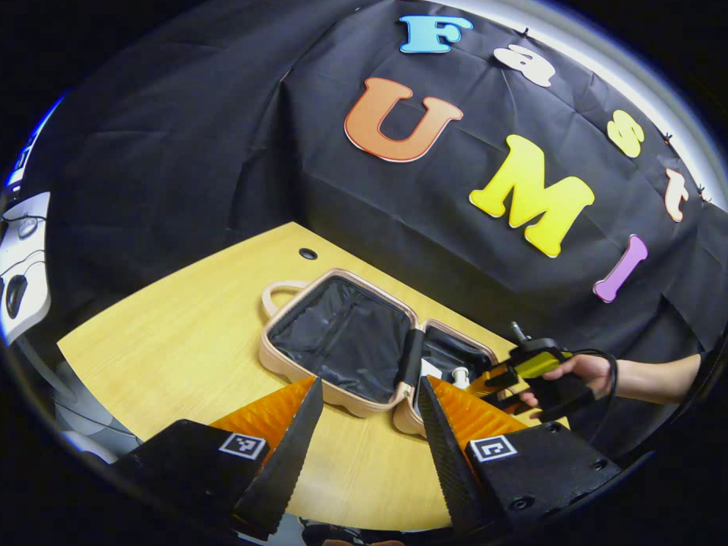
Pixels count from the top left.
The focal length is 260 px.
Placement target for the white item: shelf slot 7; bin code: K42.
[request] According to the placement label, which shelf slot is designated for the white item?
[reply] The white item is designated for shelf slot 7.
[request] In this image, which is closer: the spot at pixel (241, 291) or the spot at pixel (488, 318)?
[reply] the spot at pixel (241, 291)
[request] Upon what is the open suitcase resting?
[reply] On the wooden table
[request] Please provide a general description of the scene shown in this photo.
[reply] An open suitcase with a dark lining rests on a light wooden table, with the jaws of a gripper in the foreground. A hand on the right holds another device near the suitcase. Behind the table, a black cloth backdrop displays large colourful letters.
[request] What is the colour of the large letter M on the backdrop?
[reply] Yellow
